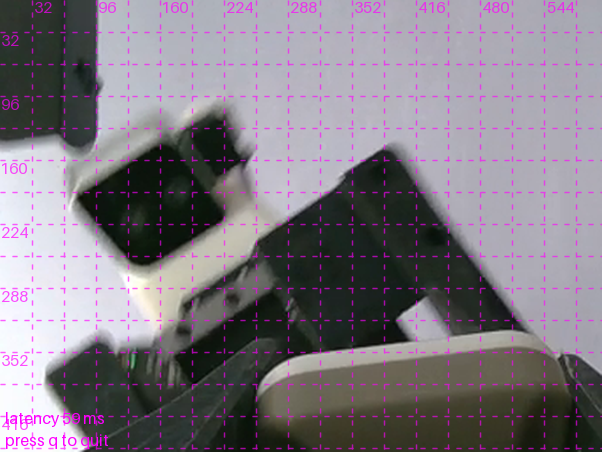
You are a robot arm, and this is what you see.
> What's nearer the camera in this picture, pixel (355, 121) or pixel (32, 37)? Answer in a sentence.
Pixel (32, 37) is closer to the camera.
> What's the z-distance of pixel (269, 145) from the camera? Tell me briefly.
31.3 inches or so.
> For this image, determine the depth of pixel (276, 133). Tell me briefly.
Approximately 31.2 inches.
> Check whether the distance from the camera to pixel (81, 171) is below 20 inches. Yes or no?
yes
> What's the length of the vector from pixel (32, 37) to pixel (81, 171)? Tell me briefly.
Around 9.0 inches.
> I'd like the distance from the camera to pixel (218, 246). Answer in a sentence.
It's about 11.3 inches away.
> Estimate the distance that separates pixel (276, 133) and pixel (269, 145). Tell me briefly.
Somewhere around 0.6 inches.
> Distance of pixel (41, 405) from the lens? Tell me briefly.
31.8 inches from the camera.
